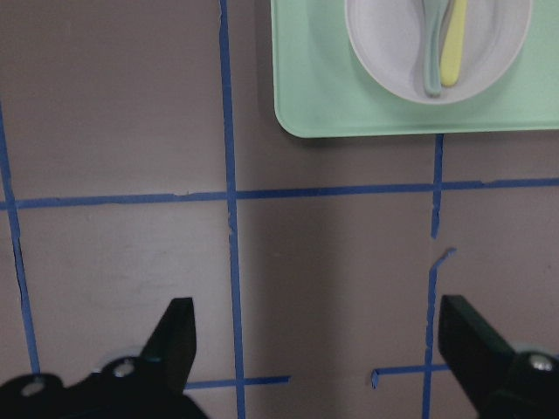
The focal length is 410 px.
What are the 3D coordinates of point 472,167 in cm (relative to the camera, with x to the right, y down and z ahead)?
(21.5, -4.7, 47.1)

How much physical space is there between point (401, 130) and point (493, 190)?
0.135 metres

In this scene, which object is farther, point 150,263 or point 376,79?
point 150,263

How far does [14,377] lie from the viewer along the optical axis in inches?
18.70

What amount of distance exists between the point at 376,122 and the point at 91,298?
37.7 centimetres

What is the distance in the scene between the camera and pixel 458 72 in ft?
1.440

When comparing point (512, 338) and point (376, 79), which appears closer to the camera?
point (376, 79)

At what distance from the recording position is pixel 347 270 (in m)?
0.482

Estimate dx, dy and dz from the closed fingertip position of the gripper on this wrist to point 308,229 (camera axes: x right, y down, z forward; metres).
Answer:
(0.014, -0.014, 0.310)

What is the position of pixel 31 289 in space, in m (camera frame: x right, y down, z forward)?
(-0.286, 0.092, 0.456)

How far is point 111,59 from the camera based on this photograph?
1.372 ft

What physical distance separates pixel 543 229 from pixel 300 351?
32.9cm

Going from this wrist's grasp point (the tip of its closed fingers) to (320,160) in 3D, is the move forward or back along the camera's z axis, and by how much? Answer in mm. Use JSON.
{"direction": "forward", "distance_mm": 296}

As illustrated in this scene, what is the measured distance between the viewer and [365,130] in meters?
0.447

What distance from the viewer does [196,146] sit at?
1.448 feet

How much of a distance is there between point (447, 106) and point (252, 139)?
0.219 meters

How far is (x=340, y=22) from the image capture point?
427 mm

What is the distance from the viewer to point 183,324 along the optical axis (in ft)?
0.423

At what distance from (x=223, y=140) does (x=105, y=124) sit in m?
0.124

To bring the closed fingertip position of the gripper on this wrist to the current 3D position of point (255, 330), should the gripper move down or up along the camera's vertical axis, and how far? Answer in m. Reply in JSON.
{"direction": "down", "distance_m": 0.108}

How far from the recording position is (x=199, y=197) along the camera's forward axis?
45.3 cm

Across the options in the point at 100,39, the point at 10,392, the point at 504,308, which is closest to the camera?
the point at 10,392

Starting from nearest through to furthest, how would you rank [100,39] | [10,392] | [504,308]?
[10,392] < [100,39] < [504,308]

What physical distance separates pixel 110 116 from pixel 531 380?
1.426ft

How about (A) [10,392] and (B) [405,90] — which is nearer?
(A) [10,392]

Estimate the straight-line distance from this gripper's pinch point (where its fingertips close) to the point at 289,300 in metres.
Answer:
0.332

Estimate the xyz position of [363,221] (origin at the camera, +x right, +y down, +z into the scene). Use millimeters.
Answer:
(89, 16, 473)
